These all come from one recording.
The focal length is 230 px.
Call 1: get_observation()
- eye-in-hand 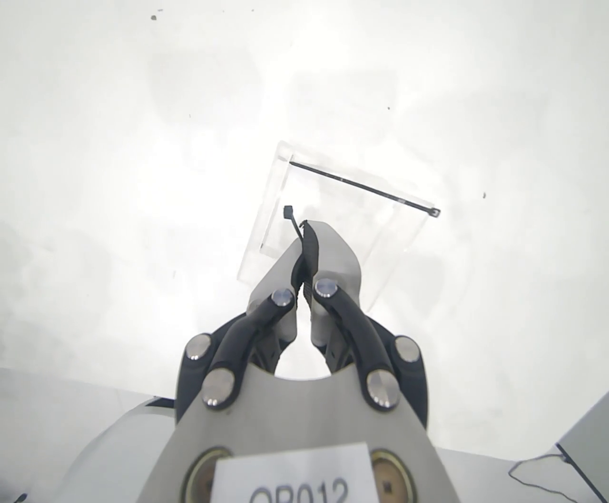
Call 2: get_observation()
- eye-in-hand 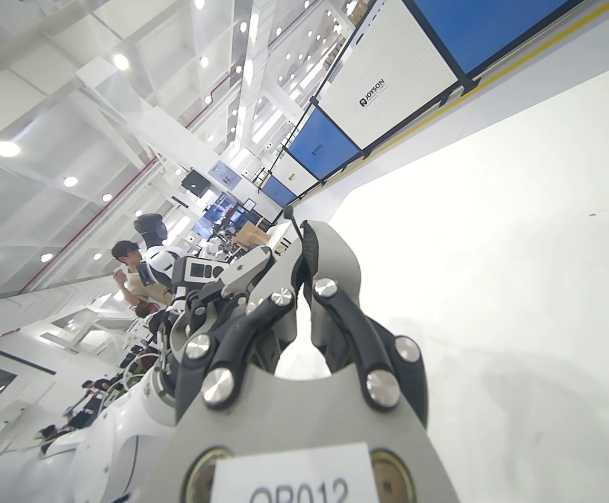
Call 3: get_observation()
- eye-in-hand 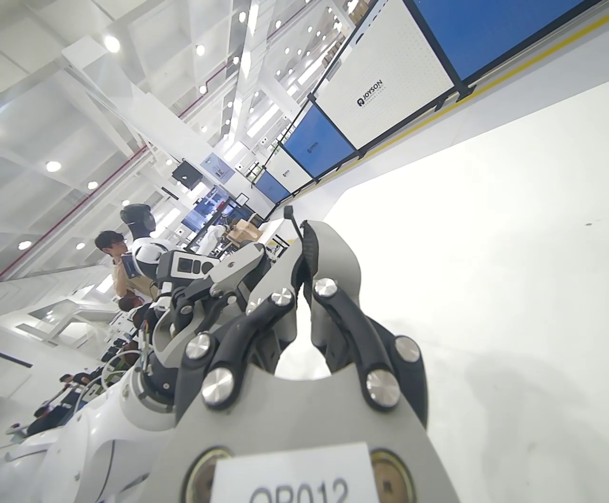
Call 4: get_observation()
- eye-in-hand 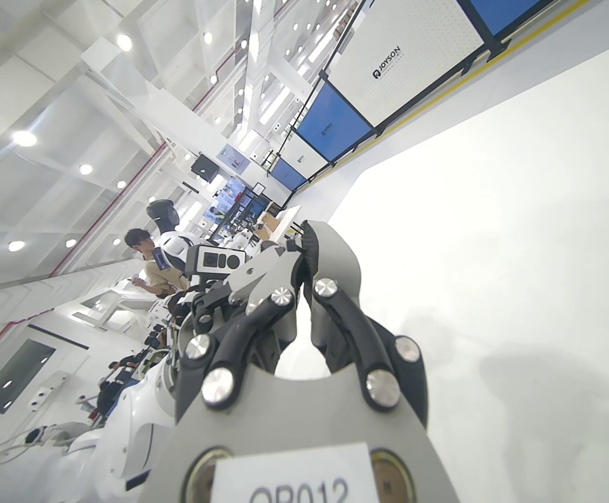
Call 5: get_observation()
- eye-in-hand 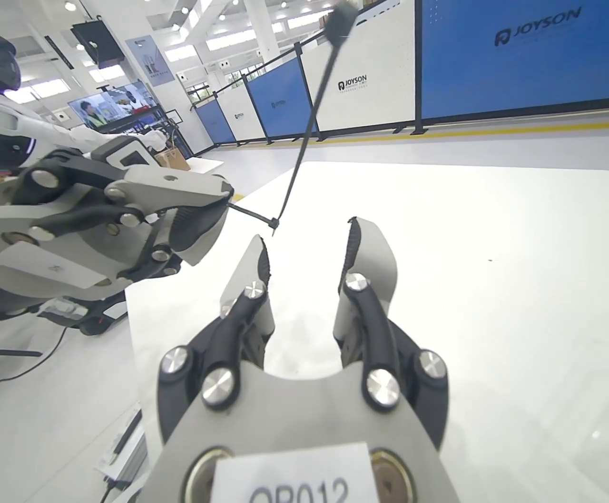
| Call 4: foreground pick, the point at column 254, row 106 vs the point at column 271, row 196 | point at column 271, row 196 |
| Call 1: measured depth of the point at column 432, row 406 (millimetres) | 228 |
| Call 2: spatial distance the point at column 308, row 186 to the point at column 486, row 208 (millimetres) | 4057 |
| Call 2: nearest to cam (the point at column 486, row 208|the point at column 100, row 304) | point at column 486, row 208 |
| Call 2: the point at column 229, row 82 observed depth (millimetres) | 5052 |
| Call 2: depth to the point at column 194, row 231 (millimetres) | 5068 |
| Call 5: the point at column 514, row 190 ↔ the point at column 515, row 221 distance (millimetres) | 74 |
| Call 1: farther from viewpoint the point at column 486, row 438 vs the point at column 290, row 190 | point at column 486, row 438 |
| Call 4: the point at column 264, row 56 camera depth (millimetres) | 4907 |
